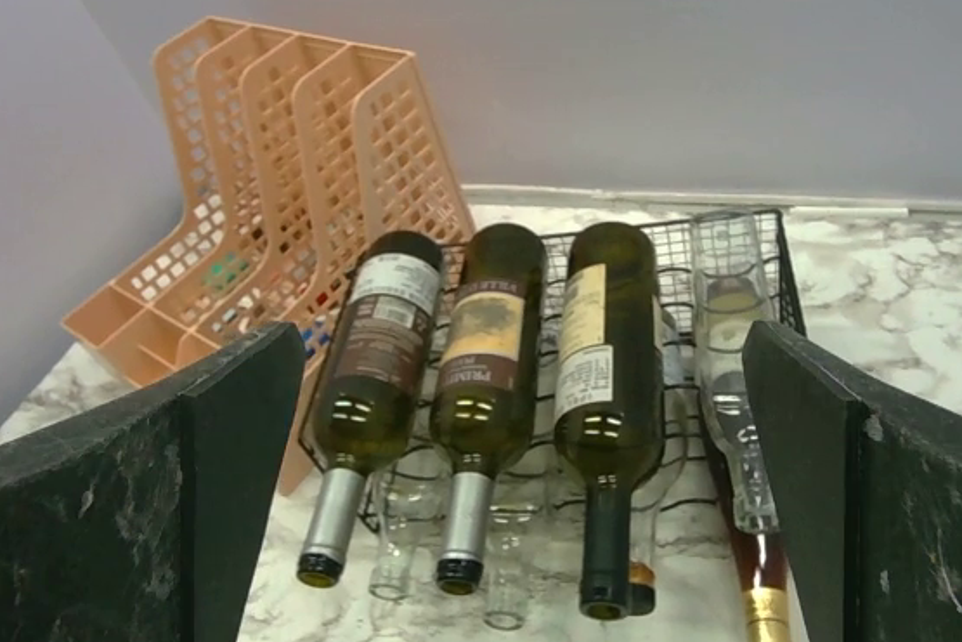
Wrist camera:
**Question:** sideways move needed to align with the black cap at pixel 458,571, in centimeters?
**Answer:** left by 5.0 cm

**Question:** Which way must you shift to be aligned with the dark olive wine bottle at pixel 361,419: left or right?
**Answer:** left

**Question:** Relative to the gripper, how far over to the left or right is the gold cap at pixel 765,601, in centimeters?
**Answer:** right by 14.5 cm

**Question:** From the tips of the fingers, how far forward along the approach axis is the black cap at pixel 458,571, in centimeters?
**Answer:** 5.4 cm

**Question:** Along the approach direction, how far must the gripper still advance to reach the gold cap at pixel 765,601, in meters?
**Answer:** 0.053 m

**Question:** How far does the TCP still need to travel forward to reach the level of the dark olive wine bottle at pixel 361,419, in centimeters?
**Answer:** 15.8 cm

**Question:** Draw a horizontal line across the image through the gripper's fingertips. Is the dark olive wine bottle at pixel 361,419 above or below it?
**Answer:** below

